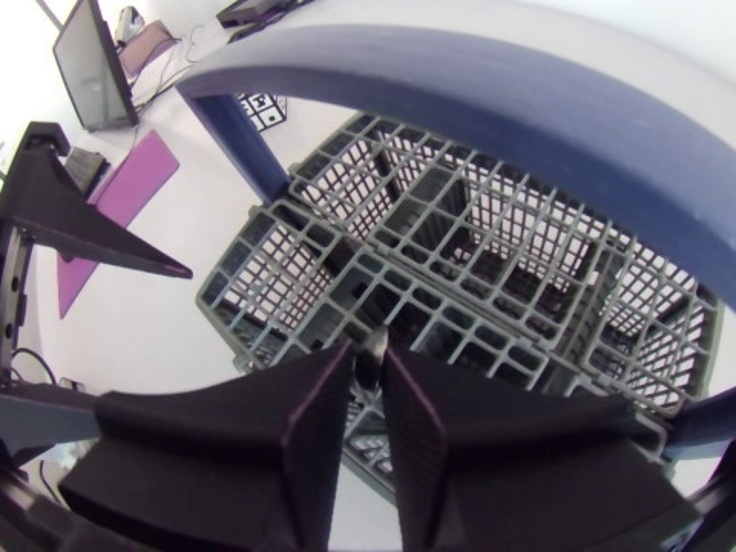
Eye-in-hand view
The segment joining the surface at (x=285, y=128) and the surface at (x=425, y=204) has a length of 12.8 in.
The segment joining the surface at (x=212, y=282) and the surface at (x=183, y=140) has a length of 18.5 in.
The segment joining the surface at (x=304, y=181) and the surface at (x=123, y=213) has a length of 18.6 in.
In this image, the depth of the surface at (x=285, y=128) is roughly 16.2 in.
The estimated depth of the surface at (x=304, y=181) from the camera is 6.7 in.
